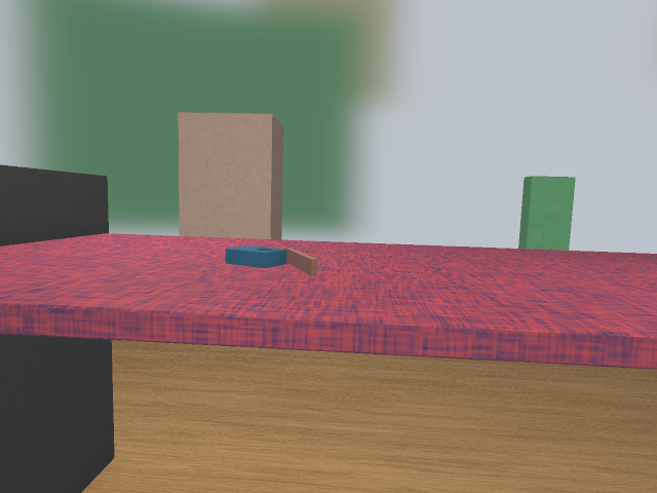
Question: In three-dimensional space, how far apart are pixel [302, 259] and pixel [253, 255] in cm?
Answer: 8

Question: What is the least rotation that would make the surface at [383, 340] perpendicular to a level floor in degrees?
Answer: 0

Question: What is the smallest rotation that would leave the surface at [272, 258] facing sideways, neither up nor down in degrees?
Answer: 0

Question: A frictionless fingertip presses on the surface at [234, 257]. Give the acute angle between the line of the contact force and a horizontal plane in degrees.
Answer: 0

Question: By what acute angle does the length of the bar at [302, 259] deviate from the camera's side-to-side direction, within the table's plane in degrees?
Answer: 69

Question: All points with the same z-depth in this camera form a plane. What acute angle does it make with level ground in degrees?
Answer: 84

